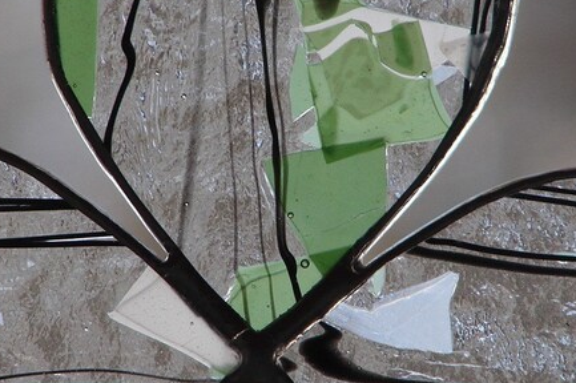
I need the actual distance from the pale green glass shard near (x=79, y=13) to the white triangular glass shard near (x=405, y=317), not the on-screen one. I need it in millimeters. 67 mm.
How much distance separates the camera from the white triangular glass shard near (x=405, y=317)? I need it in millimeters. 225 mm.
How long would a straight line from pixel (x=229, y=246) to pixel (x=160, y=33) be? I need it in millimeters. 34 mm.
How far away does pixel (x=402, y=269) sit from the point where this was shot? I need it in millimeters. 225 mm.
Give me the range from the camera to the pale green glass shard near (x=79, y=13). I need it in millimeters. 223 mm.
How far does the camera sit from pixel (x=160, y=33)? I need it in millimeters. 223 mm.
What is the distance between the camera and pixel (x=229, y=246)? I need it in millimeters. 225 mm.
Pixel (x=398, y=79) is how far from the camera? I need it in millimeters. 221 mm.
